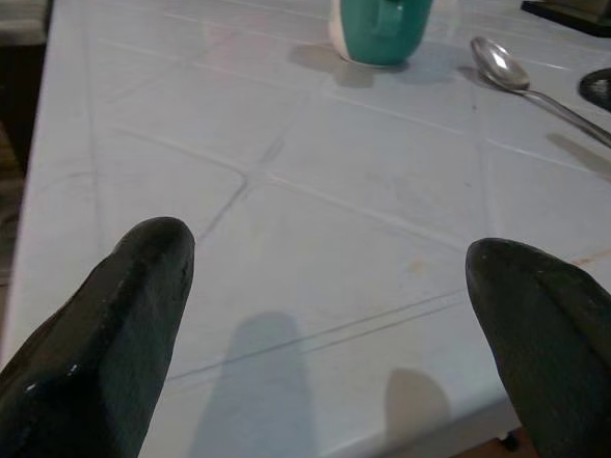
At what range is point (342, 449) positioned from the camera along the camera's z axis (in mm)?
113

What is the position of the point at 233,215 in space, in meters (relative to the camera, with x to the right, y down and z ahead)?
(-0.030, -0.006, 0.180)

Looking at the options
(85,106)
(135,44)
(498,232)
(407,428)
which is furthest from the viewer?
(135,44)

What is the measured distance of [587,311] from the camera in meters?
0.068

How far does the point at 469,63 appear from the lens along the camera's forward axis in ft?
1.241

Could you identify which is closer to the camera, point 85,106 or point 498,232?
point 498,232

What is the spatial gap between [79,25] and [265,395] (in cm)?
41.0

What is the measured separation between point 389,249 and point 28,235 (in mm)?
142

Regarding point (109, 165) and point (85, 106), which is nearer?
point (109, 165)

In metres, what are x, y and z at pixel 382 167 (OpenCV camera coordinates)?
(0.041, -0.032, 0.223)

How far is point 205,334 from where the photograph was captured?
13.5 cm

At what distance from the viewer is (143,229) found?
8.9 centimetres

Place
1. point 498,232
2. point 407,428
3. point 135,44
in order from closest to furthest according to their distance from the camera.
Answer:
point 407,428 < point 498,232 < point 135,44

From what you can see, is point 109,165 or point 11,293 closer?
point 11,293

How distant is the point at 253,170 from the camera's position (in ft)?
0.676

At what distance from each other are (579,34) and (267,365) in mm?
606

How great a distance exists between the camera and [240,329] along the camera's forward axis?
13.7 centimetres

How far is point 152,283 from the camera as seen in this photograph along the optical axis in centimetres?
7.4

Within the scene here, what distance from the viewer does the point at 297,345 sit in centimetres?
13.5

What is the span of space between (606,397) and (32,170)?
0.725ft

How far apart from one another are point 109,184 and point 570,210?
0.727 ft

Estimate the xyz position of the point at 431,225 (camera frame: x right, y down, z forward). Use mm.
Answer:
(57, -1, 190)

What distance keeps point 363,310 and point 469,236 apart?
6.8cm
